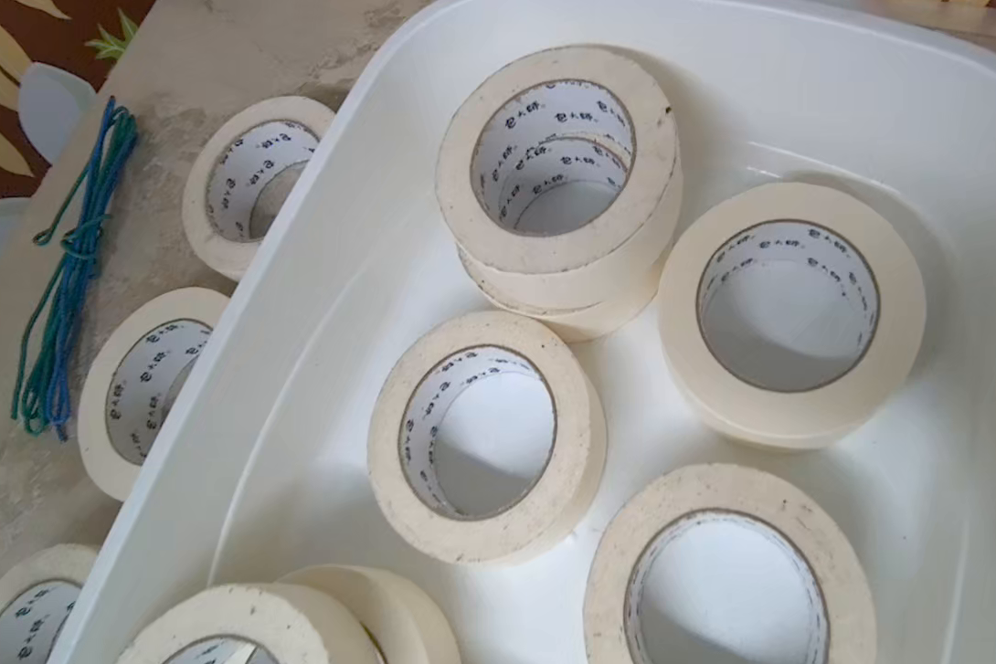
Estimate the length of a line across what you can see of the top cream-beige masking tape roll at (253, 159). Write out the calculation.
Physical size: about 10.9 cm
Edges: (197, 255), (289, 96)
Apparent size = sqrt((289 - 197)^2 + (255 - 96)^2) = 184 px
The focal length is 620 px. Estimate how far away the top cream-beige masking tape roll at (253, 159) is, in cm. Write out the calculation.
Depth = focal length * physical size / apparent size = 620 * 10.9 / 184 = 36.7 cm
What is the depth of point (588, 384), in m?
0.292
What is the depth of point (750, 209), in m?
0.297
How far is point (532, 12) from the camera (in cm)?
30.8
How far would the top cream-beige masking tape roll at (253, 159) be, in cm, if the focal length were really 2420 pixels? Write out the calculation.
Depth = focal length * physical size / apparent size = 2420 * 10.9 / 184 = 143.4 cm
